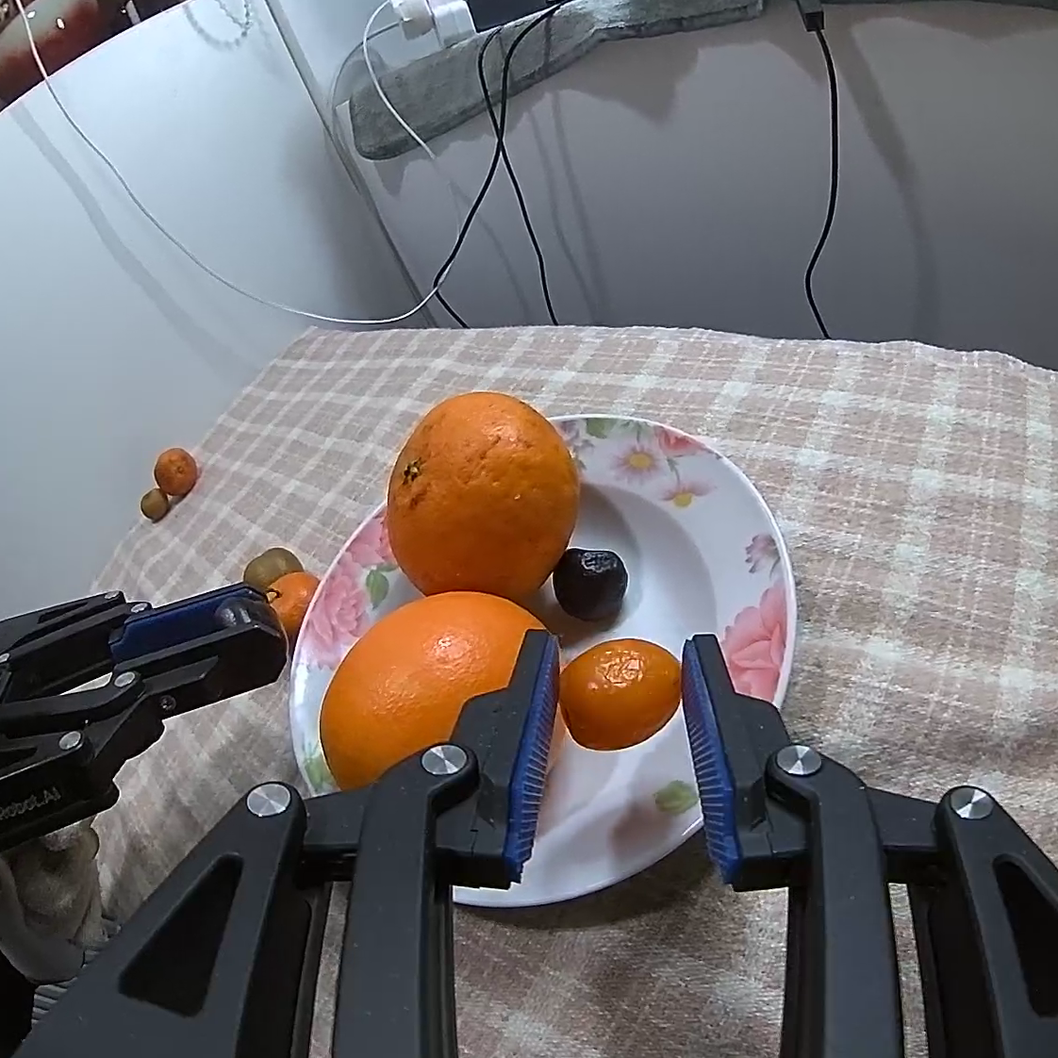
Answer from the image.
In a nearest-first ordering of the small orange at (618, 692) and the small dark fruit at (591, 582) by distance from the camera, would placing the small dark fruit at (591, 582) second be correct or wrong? correct
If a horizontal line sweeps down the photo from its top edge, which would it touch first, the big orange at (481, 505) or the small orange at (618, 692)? the big orange
